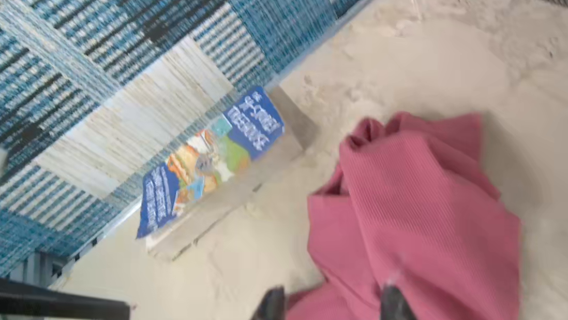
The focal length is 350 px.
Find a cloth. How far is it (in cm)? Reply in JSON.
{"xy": [411, 225], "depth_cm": 21.6}
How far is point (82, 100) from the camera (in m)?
0.455
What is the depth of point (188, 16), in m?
0.477
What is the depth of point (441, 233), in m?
0.214
